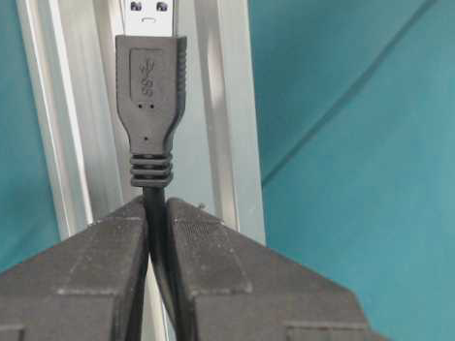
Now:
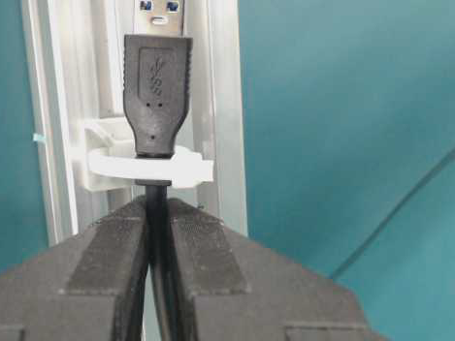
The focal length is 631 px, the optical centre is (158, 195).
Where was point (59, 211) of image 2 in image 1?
[35, 2]
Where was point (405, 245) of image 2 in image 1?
[411, 75]
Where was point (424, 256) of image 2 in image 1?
[431, 88]
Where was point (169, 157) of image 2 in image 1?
moved
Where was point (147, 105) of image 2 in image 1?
moved
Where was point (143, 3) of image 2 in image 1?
moved
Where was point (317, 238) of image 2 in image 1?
[320, 62]
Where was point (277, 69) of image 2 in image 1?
out of view
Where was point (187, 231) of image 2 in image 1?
on the gripper
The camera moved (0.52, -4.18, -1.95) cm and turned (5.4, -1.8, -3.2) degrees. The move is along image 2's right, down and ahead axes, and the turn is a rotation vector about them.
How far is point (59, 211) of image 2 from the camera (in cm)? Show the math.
In image 1: (35, 2)
Lens distortion: small
With the camera's turn undone = (35, 2) rotated by (-5.4, 1.8, 3.2) degrees = (67, 60)
Disparity in y = 60 − 211 = -151 px
Pixels from centre = 60 − 195 = -135 px
Depth = (focal length × move down − pixels from centre × move ahead) / disparity = (631 × (-4.18) − (-135) × (-1.95)) / (-151) = (-2637.58 − 263.25) / (-151) = -2900.83 / (-151) = 19.2 cm
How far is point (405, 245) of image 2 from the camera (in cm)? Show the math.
In image 1: (411, 75)
Lens distortion: small
With the camera's turn undone = (411, 75) rotated by (-5.4, 1.8, 3.2) degrees = (436, 149)
Disparity in y = 149 − 245 = -96 px
Pixels from centre = 149 − 195 = -46 px
Depth = (focal length × move down − pixels from centre × move ahead) / disparity = (631 × (-4.18) − (-46) × (-1.95)) / (-96) = (-2637.58 − 89.7) / (-96) = -2727.28 / (-96) = 28.4 cm
